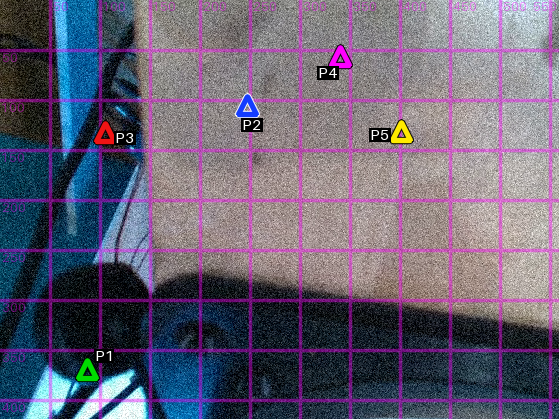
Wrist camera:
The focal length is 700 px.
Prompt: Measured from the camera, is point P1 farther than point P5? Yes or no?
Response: Yes

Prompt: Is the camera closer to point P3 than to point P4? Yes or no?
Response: No

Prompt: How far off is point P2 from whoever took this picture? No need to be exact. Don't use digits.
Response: One hundred seven millimetres

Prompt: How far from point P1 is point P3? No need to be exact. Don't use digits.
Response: Nine hundred ninety-three millimetres

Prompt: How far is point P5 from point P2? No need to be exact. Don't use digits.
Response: Twenty-four millimetres

